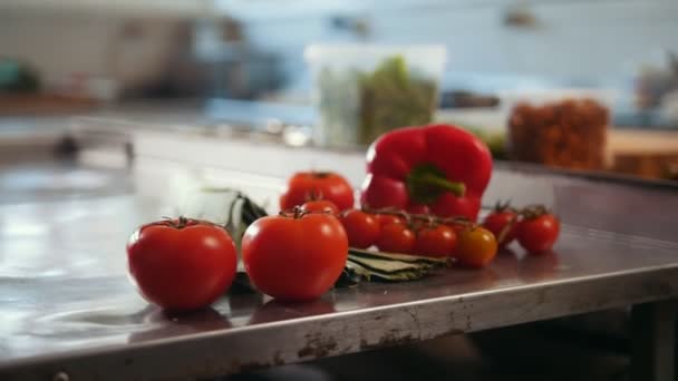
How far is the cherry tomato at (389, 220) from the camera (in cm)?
100.6
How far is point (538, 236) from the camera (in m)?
1.043
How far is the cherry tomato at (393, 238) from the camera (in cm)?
96.6
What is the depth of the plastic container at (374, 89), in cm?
157.2
